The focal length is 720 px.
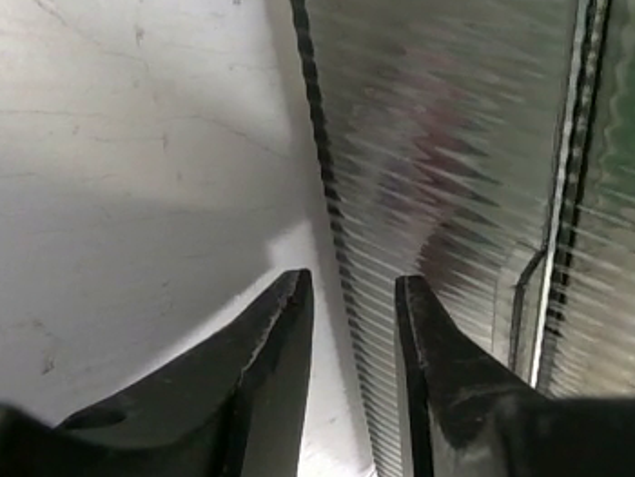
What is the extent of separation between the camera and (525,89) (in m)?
0.103

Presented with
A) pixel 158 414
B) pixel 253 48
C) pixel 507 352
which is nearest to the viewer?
pixel 158 414

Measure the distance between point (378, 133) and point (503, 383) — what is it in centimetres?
5.9

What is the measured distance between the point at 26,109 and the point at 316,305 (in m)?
0.093

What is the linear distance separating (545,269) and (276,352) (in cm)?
5.1

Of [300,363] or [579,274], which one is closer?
[579,274]

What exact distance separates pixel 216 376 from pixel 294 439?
1.89 inches

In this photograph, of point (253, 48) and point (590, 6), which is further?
point (253, 48)

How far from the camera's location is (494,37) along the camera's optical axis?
0.100m

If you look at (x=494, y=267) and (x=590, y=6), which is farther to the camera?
(x=494, y=267)

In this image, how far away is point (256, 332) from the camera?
109 mm

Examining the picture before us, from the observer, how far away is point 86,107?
0.339ft

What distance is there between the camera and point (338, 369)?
0.648 feet

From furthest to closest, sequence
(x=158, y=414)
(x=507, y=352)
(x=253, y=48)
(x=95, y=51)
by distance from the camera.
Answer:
(x=507, y=352), (x=253, y=48), (x=95, y=51), (x=158, y=414)

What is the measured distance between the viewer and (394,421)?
211mm

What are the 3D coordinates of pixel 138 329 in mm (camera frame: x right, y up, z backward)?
(-32, -16, -131)

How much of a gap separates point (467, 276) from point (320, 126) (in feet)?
0.137

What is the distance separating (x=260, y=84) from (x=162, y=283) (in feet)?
0.131

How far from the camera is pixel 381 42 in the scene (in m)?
0.116

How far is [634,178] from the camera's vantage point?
100 millimetres

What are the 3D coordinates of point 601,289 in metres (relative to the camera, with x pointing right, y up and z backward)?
(0.048, -0.009, -0.118)

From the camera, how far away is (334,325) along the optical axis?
0.185 meters

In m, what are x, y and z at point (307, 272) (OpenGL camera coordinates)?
(-0.002, -0.007, -0.156)
